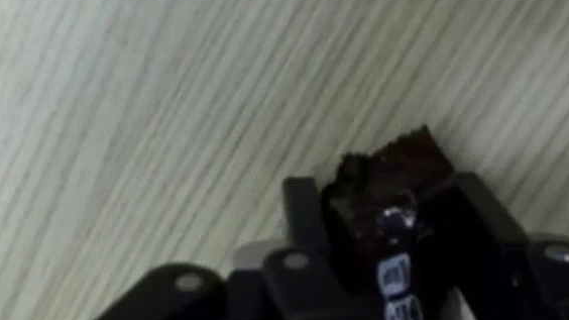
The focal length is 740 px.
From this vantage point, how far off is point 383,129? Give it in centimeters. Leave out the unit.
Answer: 17.3
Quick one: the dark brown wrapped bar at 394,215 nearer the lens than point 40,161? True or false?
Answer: true
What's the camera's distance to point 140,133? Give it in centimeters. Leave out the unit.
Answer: 17.8
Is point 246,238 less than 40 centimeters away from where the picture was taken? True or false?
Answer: true
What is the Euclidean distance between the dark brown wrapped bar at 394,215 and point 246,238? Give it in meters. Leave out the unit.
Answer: 0.041
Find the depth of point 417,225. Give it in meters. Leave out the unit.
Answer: 0.158
